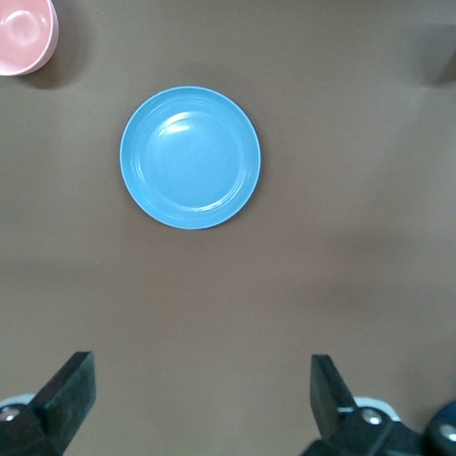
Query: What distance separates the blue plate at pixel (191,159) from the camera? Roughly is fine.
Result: 21 in.
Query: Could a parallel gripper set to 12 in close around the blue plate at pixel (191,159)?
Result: Yes.
